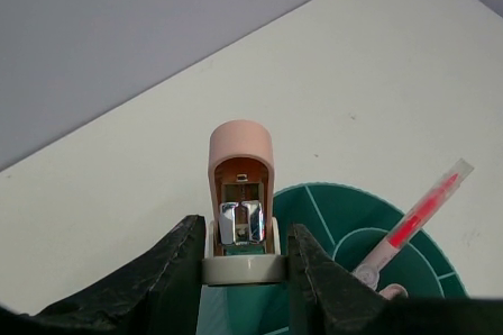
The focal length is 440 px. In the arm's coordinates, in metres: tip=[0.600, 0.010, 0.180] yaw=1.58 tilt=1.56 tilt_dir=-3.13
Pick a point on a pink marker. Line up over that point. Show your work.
Pink marker: pixel (433, 200)
Spot straight below the gripper: (244, 232)
Gap right in the picture ≈ 0.097 m
Gap up in the picture ≈ 0.047 m
Picture right, in the arm's axes = (cos(yaw), sin(yaw)) = (cos(1.58), sin(1.58)) = (-0.009, 1.000)
Picture up, in the arm's axes = (-sin(yaw), cos(yaw)) = (-1.000, -0.009)
Move = gap right * picture right + gap up * picture up = 0.097 * (-0.009, 1.000) + 0.047 * (-1.000, -0.009) = (-0.048, 0.097) m
Goal = tip + move = (0.600, 0.010) + (-0.048, 0.097) = (0.552, 0.107) m
Length of the move = sqrt((-0.048)^2 + 0.097^2) = 0.108 m
Lined up already (within 0.02 m)? 0.108 >= 0.02, so no
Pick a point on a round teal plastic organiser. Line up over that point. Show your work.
Round teal plastic organiser: pixel (246, 314)
Spot straight below the gripper: (244, 232)
Gap right in the picture ≈ 0.033 m
Gap up in the picture ≈ 0.019 m, after correcting for the viewing angle (in raw pixels, the point is below the landing spot)
Picture right, in the arm's axes = (cos(yaw), sin(yaw)) = (cos(1.58), sin(1.58)) = (-0.009, 1.000)
Picture up, in the arm's axes = (-sin(yaw), cos(yaw)) = (-1.000, -0.009)
Move = gap right * picture right + gap up * picture up = 0.033 * (-0.009, 1.000) + 0.019 * (-1.000, -0.009) = (-0.019, 0.033) m
Goal = tip + move = (0.600, 0.010) + (-0.019, 0.033) = (0.581, 0.043) m
Length of the move = sqrt((-0.019)^2 + 0.033^2) = 0.038 m
Lined up already (within 0.02 m)? 0.038 >= 0.02, so no
